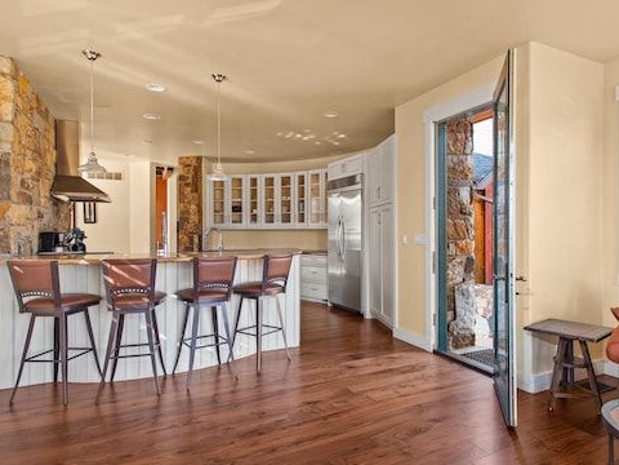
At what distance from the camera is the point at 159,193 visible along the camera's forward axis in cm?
917

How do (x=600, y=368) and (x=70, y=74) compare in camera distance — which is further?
(x=70, y=74)

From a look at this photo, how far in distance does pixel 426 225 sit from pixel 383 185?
1255mm

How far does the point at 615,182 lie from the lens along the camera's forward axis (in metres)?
3.31

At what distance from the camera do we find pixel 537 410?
279 centimetres

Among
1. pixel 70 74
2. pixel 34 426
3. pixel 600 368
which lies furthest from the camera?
pixel 70 74

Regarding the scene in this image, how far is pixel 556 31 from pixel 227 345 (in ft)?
12.3

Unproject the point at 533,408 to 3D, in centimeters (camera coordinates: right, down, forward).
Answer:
(156, 123, 281)

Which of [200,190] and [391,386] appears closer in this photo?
[391,386]

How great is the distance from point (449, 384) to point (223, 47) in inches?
126

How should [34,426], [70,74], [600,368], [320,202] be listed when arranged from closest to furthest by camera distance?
[34,426], [600,368], [70,74], [320,202]

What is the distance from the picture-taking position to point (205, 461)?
90.1 inches

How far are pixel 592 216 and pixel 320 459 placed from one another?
293 cm

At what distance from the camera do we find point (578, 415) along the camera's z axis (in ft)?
8.80

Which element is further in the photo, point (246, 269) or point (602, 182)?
point (246, 269)

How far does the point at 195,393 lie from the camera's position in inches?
128

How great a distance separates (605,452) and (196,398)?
2.62m

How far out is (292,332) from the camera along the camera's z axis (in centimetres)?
445

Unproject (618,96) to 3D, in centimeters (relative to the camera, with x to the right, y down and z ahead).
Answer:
(256, -113, 329)

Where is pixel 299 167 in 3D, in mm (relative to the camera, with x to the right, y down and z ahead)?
(-164, -1255, 8185)

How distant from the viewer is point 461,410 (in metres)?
2.81

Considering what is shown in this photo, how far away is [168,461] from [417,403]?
5.38 feet

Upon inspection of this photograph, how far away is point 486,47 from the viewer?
3.17 m
